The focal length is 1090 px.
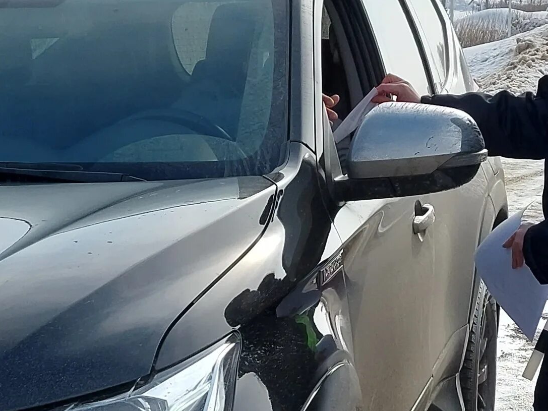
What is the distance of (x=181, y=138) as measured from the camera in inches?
92.8

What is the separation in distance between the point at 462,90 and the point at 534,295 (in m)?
1.48

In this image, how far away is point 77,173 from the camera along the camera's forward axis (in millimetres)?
2227

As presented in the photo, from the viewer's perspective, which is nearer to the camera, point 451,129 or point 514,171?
point 451,129

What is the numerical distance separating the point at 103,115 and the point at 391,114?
0.64 m

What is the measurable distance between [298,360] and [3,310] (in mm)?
512

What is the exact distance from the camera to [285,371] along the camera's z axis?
1.75m

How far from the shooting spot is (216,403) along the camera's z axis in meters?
1.58

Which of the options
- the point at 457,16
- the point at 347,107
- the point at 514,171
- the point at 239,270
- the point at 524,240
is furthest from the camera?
the point at 457,16

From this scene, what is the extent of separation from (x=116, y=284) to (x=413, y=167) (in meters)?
0.84

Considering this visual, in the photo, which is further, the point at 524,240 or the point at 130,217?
the point at 524,240

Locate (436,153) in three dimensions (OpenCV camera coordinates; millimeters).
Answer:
(333, -107, 2229)

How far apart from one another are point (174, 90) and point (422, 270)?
87cm

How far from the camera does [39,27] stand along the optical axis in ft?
8.55

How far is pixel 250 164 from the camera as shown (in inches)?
88.0

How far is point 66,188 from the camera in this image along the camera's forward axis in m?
2.13

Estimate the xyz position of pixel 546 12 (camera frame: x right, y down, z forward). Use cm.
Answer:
(1517, -1076, 6045)

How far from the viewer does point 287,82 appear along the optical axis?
7.82ft

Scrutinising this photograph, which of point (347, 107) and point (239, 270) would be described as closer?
point (239, 270)

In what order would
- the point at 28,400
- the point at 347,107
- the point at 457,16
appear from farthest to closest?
the point at 457,16, the point at 347,107, the point at 28,400

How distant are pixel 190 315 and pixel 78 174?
0.72 m

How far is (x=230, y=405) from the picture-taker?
1597 millimetres

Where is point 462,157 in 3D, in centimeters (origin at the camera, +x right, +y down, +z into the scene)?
(39, -10, 227)
